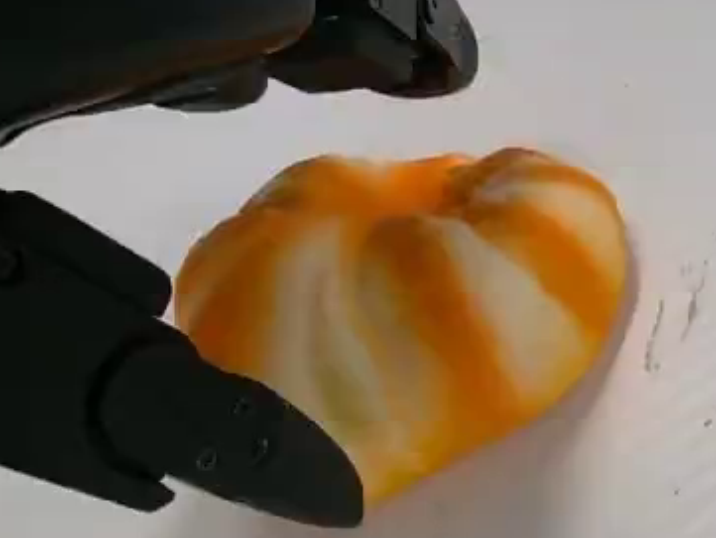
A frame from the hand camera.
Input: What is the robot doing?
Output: It seems to be reaching to grasp a bread-like item with its gripper.
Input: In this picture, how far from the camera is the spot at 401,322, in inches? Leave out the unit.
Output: 6.1
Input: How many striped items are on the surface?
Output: There is one striped item on the surface.
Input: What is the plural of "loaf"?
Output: Loaves
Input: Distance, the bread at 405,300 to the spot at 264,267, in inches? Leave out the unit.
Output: 1.1
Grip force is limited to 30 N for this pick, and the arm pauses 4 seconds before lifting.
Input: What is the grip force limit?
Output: The grip force limit is 30 N.
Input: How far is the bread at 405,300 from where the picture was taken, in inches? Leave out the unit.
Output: 6.1
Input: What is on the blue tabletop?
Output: The surface is actually white or pale, not blue, and a bread-like item sits on it.
